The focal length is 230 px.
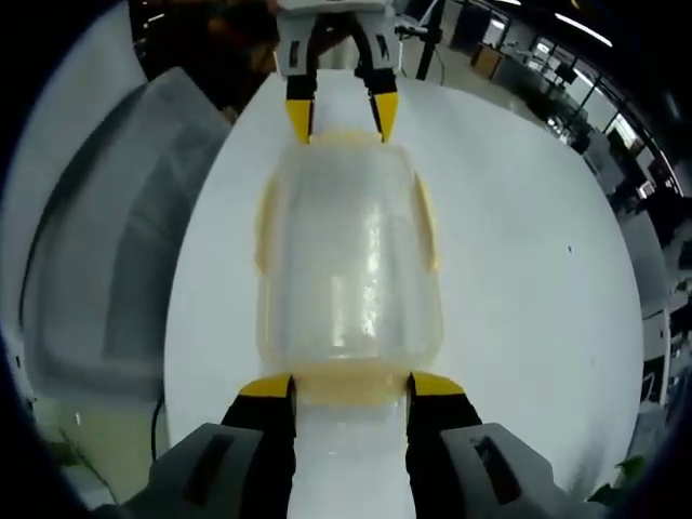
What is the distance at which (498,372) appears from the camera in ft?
0.61

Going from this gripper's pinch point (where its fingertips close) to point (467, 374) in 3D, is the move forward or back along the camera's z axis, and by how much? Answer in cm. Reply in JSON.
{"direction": "forward", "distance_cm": 5.9}

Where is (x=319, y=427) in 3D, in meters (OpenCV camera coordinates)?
(-0.025, 0.141, 0.161)

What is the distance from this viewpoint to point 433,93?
407mm

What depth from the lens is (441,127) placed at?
13.32 inches

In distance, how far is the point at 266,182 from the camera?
0.25m

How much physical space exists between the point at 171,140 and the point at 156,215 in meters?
0.12

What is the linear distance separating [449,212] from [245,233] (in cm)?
23.8

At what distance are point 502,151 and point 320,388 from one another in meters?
0.49

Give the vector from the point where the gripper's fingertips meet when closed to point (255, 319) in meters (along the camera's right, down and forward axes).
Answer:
(-0.097, -0.005, 0.066)

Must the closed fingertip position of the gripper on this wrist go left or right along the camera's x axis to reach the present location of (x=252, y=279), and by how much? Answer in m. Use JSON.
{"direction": "left", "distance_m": 0.104}

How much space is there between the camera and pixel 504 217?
0.878ft

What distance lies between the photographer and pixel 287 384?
9.3cm

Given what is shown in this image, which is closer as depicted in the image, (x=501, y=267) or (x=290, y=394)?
(x=290, y=394)

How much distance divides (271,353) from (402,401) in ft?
0.41

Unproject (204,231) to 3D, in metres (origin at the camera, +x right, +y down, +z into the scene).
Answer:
(-0.164, -0.038, 0.223)

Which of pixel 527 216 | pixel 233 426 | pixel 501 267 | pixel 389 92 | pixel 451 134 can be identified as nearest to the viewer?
pixel 233 426

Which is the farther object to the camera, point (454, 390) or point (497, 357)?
point (497, 357)

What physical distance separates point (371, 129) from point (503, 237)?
25.0 cm

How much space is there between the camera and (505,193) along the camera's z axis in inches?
11.39

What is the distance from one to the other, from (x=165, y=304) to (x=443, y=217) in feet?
1.19

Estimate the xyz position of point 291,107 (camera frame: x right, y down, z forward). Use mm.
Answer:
(-46, -128, 150)

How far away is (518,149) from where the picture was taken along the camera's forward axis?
360mm

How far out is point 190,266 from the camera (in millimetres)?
206

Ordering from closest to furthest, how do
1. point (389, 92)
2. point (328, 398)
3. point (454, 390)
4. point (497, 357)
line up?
point (454, 390)
point (328, 398)
point (389, 92)
point (497, 357)

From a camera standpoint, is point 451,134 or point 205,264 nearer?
point 205,264

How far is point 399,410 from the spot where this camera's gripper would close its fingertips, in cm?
9.4
